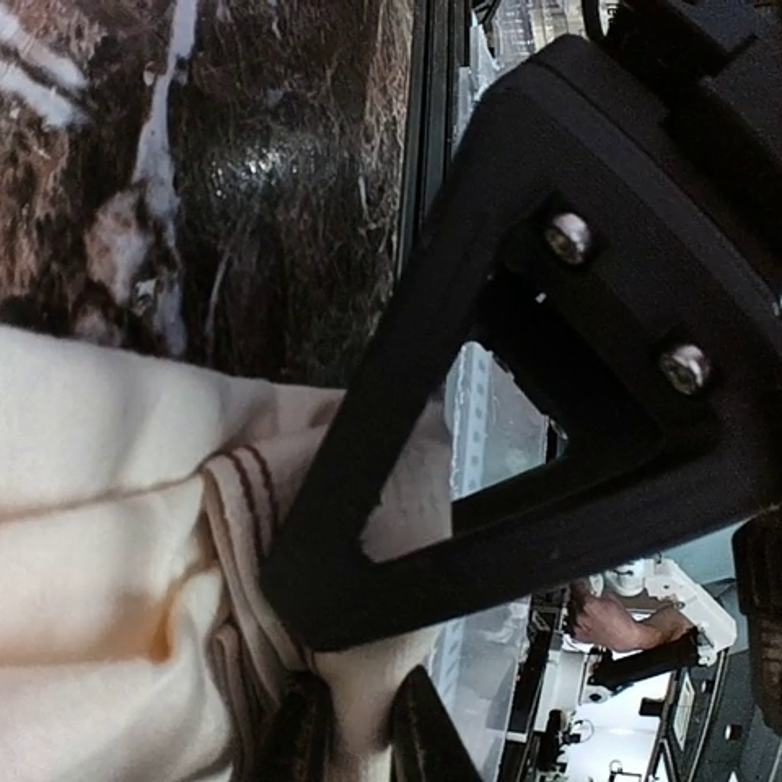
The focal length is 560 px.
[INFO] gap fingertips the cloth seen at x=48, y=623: 0.064 metres
